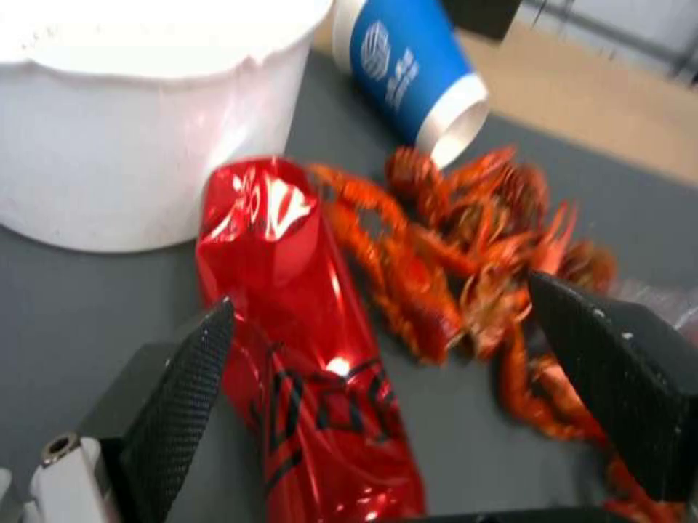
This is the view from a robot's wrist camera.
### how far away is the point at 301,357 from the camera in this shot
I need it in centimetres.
The camera is 12.3 cm from the point at 301,357.

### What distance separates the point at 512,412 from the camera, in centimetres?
Somewhere near 18.3 cm.

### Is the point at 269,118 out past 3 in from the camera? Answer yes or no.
yes

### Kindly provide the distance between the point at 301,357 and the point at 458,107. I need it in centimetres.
They're about 17.7 cm apart.

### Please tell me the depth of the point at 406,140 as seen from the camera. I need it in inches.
It's roughly 10.6 in from the lens.

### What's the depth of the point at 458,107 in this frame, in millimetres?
The point at 458,107 sits about 236 mm away.

